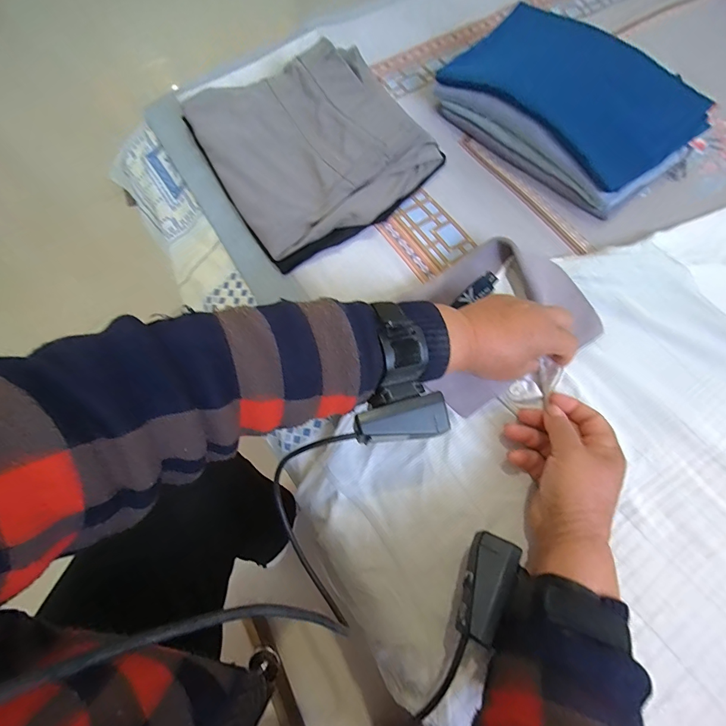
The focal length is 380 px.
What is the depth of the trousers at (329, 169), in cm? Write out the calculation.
Opposite edges: (226, 196), (396, 101)
Real size ≈ 23.3 cm
Apparent size = √((396 − 226)² + (196 − 101)²) = 195 px
Distance from the camera = focal length × real size / apparent size = 380 × 23.3 / 195 = 45.4 cm
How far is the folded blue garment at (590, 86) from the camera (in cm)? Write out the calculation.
Opposite edges: (490, 32), (675, 153)
Real size ≈ 25.8 cm
Apparent size = √((675 − 490)² + (153 − 32)²) = 221 px
Distance from the camera = focal length × real size / apparent size = 380 × 25.8 / 221 = 44.4 cm
